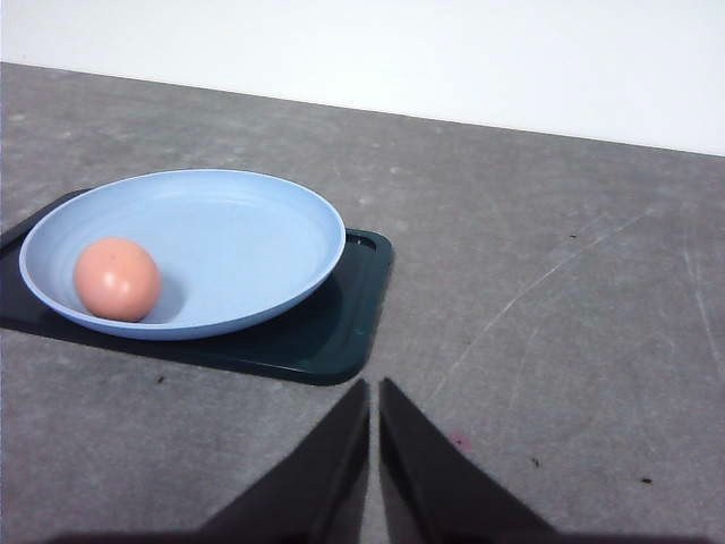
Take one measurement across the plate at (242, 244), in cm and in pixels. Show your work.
Physical size ≈ 18.8 cm
Edge pixels: (20, 255), (340, 255)
Size in pixels = 340 - 20 = 320 px
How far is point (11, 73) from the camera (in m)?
0.71
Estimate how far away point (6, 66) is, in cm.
73.8
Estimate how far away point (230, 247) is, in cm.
37.1
